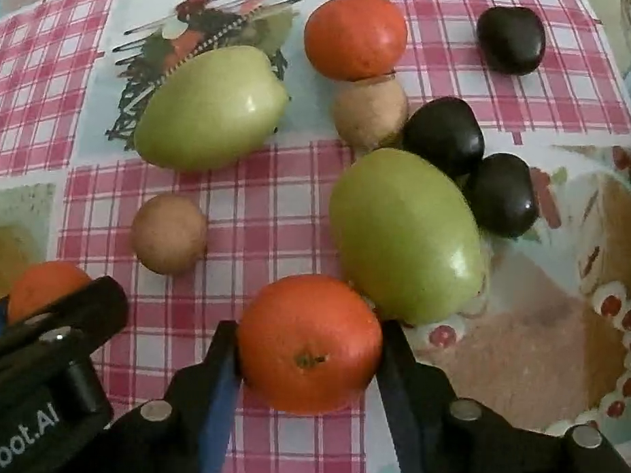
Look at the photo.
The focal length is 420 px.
The green mango seen at (402, 226) is roughly 3.7 centimetres across.
The scene depth at the green mango seen at (402, 226) is 10.1 centimetres.
